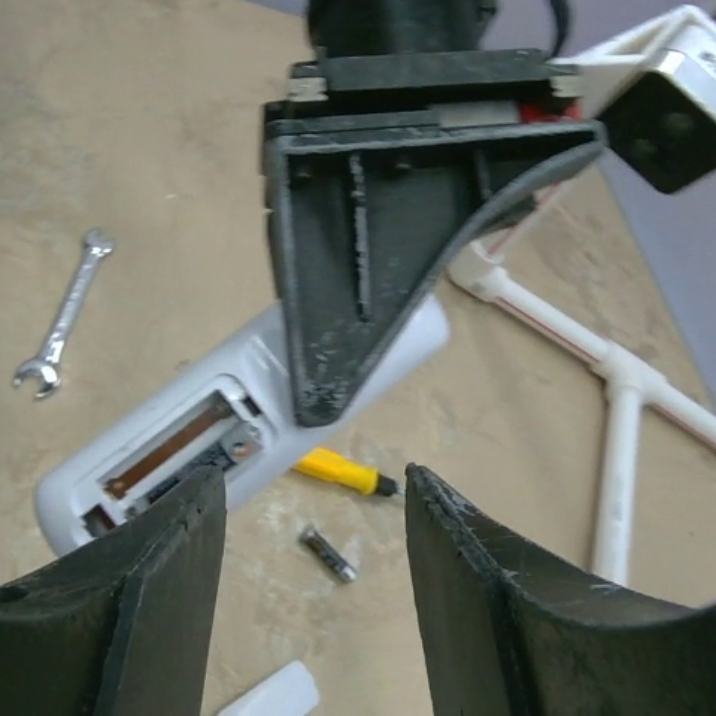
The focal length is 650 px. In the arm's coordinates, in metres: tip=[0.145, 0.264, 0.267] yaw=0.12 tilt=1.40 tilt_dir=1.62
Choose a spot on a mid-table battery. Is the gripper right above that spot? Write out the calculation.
Mid-table battery: pixel (327, 554)
Where the gripper would land: (126, 652)
Error right in the image ≈ 0.112 m
Error up in the image ≈ 0.064 m
Image right, in the arm's axes = (cos(yaw), sin(yaw)) = (cos(0.12), sin(0.12)) = (0.993, 0.120)
Image up, in the arm's axes = (-sin(yaw), cos(yaw)) = (-0.120, 0.993)
Move = error right × image right + error up × image up = 0.112 × (0.993, 0.120) + 0.064 × (-0.120, 0.993) = (0.104, 0.077) m
Goal = tip + move = (0.145, 0.264) + (0.104, 0.077) = (0.249, 0.341) m
Length of the move = √(0.104² + 0.077²) = 0.129 m
Lined up (within 0.02 m)? 0.129 ≥ 0.02, so no
